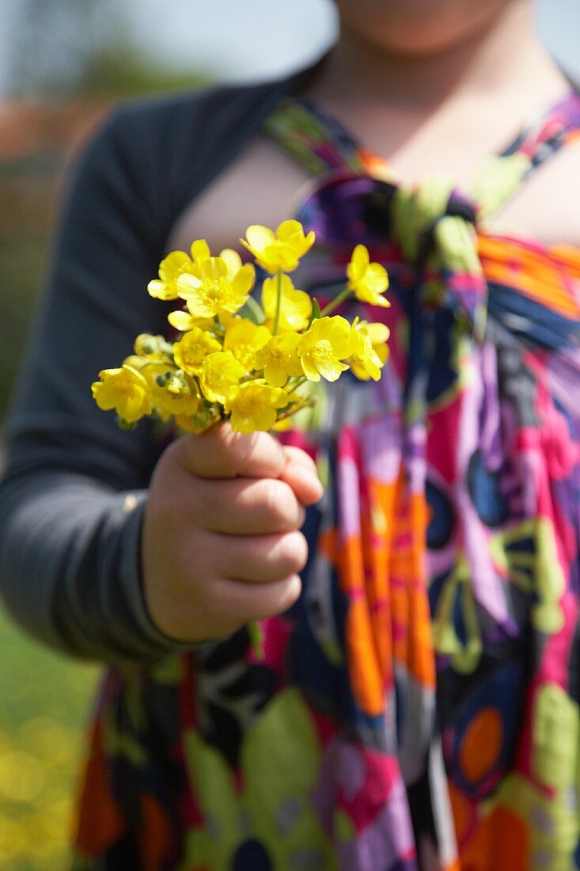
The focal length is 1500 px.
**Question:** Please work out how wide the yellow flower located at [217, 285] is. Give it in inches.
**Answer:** 1

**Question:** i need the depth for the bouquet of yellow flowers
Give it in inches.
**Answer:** 18

